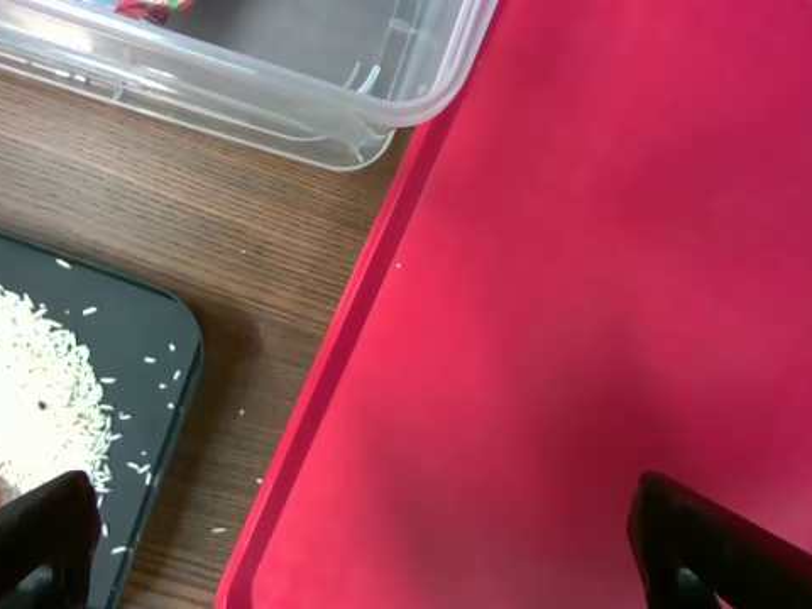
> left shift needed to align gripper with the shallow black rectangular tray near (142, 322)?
yes
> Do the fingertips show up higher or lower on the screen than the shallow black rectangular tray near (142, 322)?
lower
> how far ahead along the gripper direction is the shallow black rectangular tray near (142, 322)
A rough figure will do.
0.14 m
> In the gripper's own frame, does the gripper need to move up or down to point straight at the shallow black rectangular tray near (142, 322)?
down
